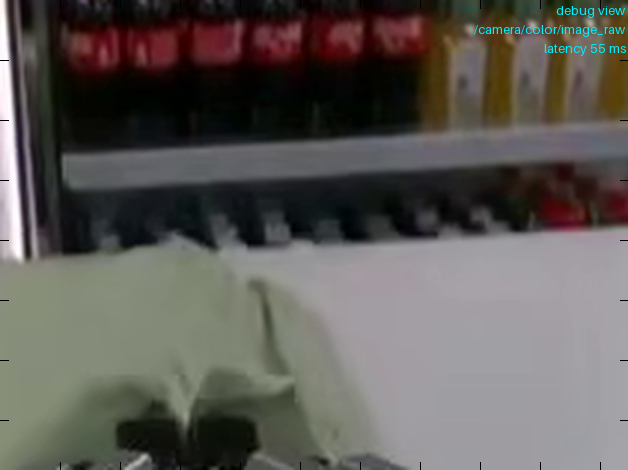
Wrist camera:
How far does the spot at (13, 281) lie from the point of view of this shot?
Approx. 0.569 m
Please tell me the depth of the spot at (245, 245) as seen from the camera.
Approx. 1.261 m
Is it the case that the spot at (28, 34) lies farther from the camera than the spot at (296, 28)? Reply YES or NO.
NO
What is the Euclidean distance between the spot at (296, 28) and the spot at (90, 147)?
Approx. 0.273 m
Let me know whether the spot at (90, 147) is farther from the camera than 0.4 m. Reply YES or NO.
YES
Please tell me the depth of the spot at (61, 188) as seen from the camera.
Approx. 1.088 m
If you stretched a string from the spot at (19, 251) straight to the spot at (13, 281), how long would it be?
Approx. 0.482 m
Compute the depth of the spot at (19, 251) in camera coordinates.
Approx. 1.031 m
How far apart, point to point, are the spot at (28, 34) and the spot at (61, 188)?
Approx. 0.185 m
